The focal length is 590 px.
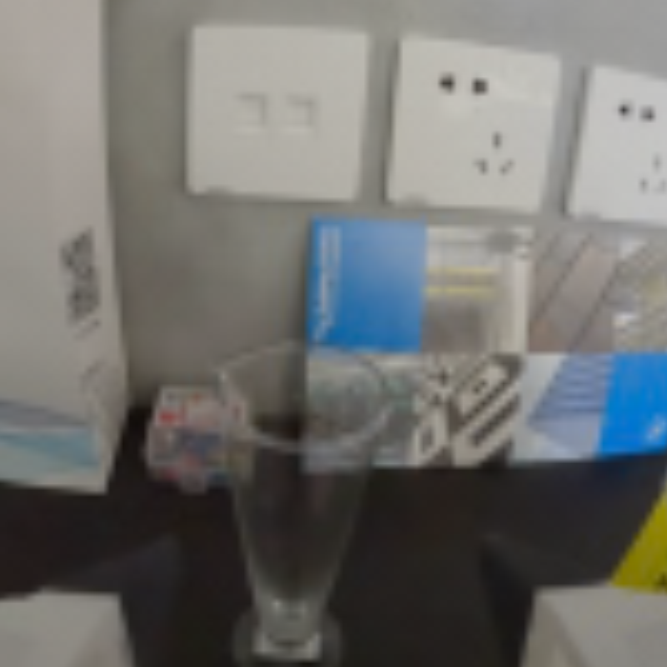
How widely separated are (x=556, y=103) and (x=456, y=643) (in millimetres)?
269

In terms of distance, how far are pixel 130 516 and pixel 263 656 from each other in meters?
0.106

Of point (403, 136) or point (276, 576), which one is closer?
point (276, 576)

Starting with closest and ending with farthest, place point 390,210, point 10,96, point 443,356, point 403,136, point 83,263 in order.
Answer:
point 10,96 < point 83,263 < point 403,136 < point 390,210 < point 443,356

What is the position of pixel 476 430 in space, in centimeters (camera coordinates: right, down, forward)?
(8.2, 5.7, 32.7)

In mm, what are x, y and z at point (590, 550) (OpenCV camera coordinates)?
(138, 120, 278)

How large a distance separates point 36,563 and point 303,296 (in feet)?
0.660

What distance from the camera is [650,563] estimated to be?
173mm

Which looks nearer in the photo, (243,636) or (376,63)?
(243,636)

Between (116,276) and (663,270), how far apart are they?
0.325 m

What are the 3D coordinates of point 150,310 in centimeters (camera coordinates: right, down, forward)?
(-10.5, -1.2, 32.3)

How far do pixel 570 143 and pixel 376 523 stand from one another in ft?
0.741

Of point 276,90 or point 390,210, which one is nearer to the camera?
point 276,90

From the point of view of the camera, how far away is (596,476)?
327mm

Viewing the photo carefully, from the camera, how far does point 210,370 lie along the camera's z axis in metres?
0.345

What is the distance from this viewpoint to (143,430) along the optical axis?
13.29 inches

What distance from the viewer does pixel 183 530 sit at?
0.276m

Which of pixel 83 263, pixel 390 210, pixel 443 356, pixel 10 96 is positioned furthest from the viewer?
pixel 443 356

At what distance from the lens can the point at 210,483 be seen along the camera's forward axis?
0.989ft

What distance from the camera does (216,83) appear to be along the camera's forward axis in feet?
0.844

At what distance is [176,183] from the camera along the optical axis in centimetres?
28.7

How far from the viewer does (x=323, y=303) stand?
1.015ft

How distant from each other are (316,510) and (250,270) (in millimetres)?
186
